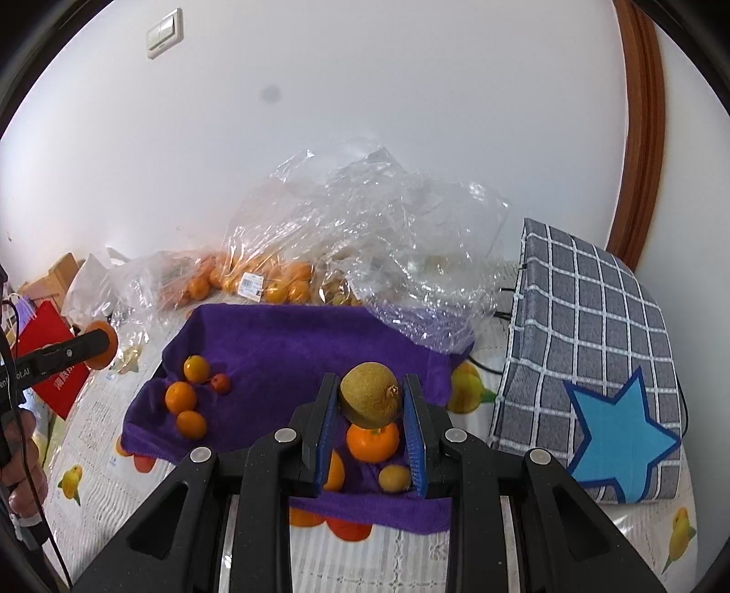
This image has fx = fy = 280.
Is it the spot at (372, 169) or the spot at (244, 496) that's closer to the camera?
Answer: the spot at (244, 496)
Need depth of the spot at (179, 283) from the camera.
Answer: 392 millimetres
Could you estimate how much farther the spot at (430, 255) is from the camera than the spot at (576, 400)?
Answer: 94 millimetres
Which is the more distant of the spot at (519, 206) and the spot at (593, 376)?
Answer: the spot at (519, 206)
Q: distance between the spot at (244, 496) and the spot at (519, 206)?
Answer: 490 millimetres
